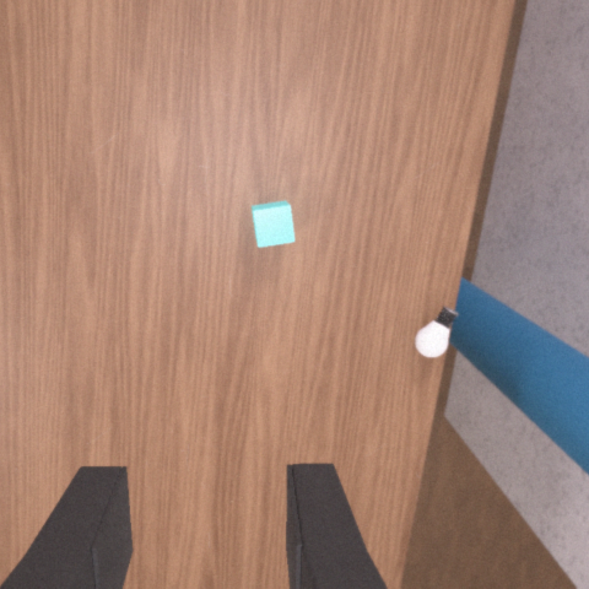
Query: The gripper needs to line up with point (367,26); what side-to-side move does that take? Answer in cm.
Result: 9.3 cm to the right
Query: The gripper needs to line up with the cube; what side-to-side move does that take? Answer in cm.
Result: 2.7 cm to the right
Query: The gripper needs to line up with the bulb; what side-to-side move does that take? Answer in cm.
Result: 15.6 cm to the right
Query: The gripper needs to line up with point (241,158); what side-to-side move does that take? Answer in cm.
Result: 0.5 cm to the right
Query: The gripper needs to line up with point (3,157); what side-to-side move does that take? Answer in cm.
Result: 16.5 cm to the left
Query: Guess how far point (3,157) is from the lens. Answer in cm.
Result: 41.4 cm
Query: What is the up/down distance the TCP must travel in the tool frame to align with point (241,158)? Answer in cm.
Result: 6.8 cm up
